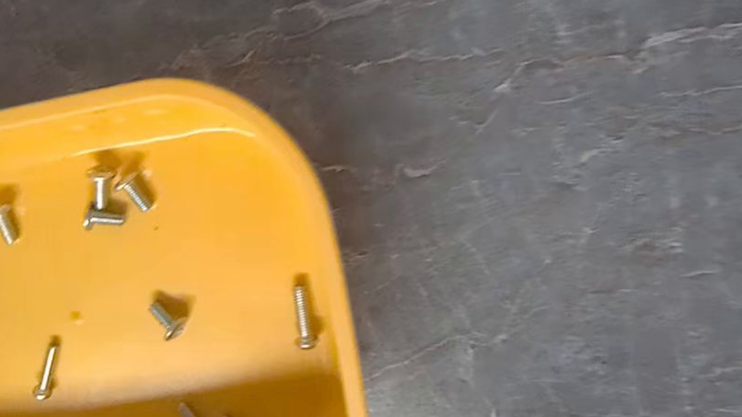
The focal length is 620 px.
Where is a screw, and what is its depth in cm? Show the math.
Pixel: (302, 295)
Edge pixels: (302, 282), (306, 348)
Span in the image = √((306 − 302)² + (348 − 282)²) = 66 px
Real span ≈ 2.5 cm
Distance from the camera = focal length × real span / span in the image = 620 × 2.5 / 66 = 23.5 cm
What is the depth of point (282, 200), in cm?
24.3
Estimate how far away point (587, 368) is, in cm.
23.8
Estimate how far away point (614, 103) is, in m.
0.23
